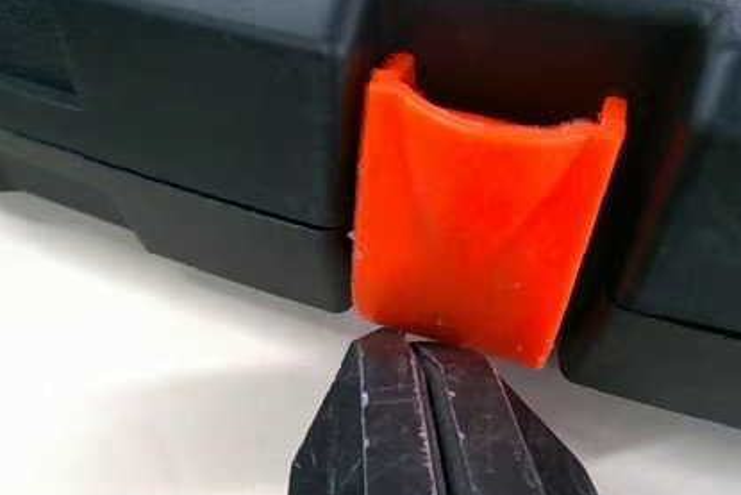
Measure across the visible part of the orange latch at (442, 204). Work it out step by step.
Physical size ≈ 2.7 cm
Edges: (356, 187), (592, 235)
Apparent size = √((592 − 356)² + (235 − 187)²) = 241 px
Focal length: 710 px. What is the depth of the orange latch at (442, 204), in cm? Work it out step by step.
Depth = focal length × physical size ÷ apparent size = 710 × 2.7 ÷ 241 = 8.0 cm
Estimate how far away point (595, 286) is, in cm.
8.5
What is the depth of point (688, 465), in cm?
10.2
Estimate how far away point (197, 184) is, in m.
0.09
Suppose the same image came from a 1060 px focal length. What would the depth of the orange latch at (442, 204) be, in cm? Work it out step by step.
Depth = focal length × physical size ÷ apparent size = 1060 × 2.7 ÷ 241 = 11.9 cm
